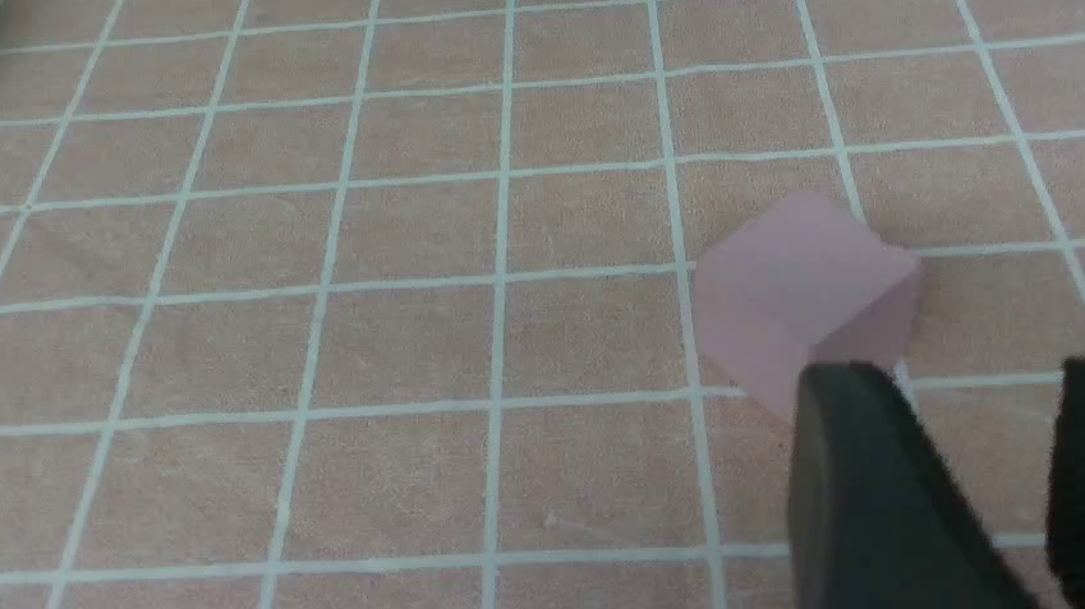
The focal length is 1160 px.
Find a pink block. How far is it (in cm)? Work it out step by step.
Position in the image: (803, 285)
Edge pixels: (708, 250), (893, 364)
Size in pixels = √((893 - 708)² + (364 - 250)²) = 217 px
Real size ≈ 5.1 cm
Distance from the camera = focal length × real size / size in pixels = 1160 × 5.1 / 217 = 27.3 cm
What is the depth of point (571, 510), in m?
0.258
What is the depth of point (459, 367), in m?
0.290
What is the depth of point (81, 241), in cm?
33.9
